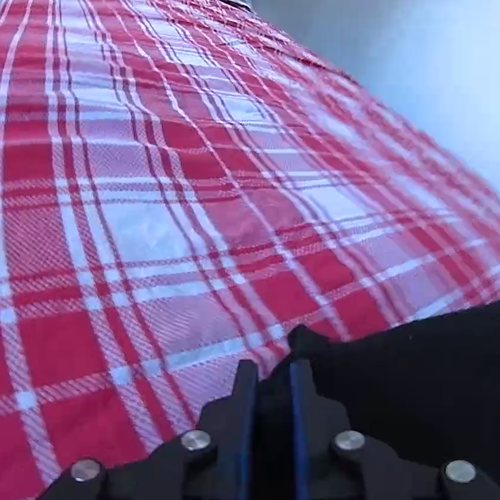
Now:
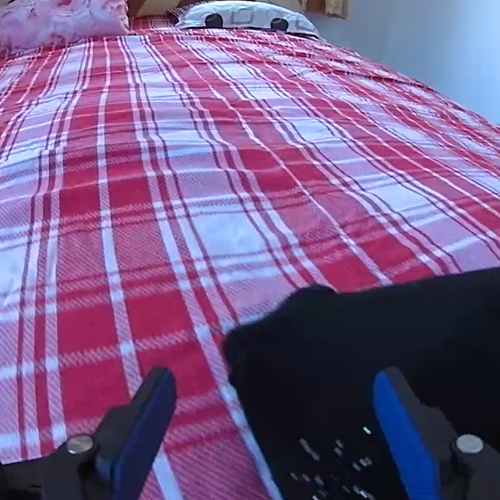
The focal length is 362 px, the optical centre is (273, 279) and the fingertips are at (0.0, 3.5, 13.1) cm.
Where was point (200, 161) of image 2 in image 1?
[116, 129]
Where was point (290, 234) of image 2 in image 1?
[218, 237]
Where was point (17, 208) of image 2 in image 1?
out of view
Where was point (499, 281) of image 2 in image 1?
[456, 328]
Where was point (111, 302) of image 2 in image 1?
[0, 326]
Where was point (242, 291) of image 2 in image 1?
[166, 315]
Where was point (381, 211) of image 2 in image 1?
[318, 219]
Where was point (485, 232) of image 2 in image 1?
[422, 256]
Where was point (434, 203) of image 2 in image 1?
[370, 215]
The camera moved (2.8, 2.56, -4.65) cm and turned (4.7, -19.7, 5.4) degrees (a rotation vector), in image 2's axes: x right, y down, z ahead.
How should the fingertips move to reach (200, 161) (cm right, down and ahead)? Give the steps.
In image 1: (116, 129)
Lens distortion: too large to triangulate
Depth ≈ 31.5 cm
Right of the camera ≈ -6.7 cm
Down from the camera ≈ -10.9 cm
From the fingertips = (right, down, depth) − fingertips = (-6.7, -10.9, 31.5) − (0.0, 3.5, 13.1) = (-6.7, -14.4, 18.4) cm
Would closing now pinch that exact spot? no
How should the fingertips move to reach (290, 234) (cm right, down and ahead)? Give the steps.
In image 1: (218, 237)
Lens distortion: small
Corrected for the turn = (218, 237) rotated by (-4.7, 19.7, -5.4) degrees = (341, 266)
Parallax in x = 341 − 290 = 51 px
Pixels from centre = 341 − 273 = 68 px
Depth = (focal length × move right − pixels from centre × move ahead) ÷ parallax = (362 × 2.8 − 68 × (-4.65)) ÷ 51 = (1013.6 − (-316.2)) ÷ 51 = 1329.8 ÷ 51 = 26.1 cm
Right of the camera = (x − centre x) × depth ÷ focal length = (290 − 273) × 26.1 ÷ 362 = 1.2 cm
Down from the camera = (y − centre y) × depth ÷ focal length = (234 − 279) × 26.1 ÷ 362 = -3.2 cm
From the fingertips = (right, down, depth) − fingertips = (1.2, -3.2, 26.1) − (0.0, 3.5, 13.1) = (1.2, -6.7, 13.0) cm
Would closing now pinch that exact spot? no
